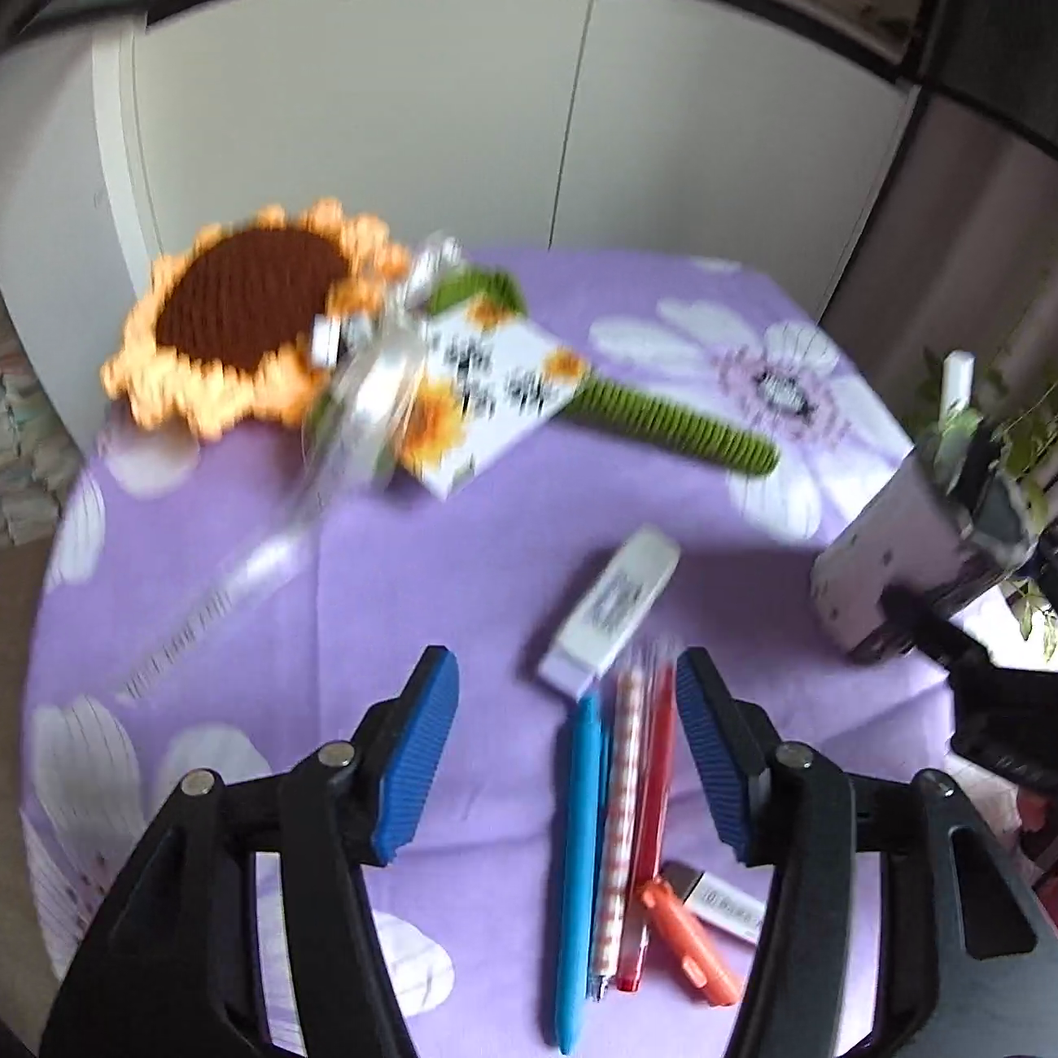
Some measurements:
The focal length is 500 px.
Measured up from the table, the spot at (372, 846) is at 11.0 cm.
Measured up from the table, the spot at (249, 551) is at 0.0 cm.
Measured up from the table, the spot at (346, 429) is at 4.3 cm.
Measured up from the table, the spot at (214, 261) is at 8.1 cm.
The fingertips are 5.9 cm off the table.
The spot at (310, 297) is 5.3 cm above the table.
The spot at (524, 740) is 0.0 cm above the table.
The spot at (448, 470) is 2.3 cm above the table.
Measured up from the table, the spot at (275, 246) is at 7.9 cm.
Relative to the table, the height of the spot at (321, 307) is 4.7 cm.
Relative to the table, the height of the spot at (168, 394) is 4.2 cm.
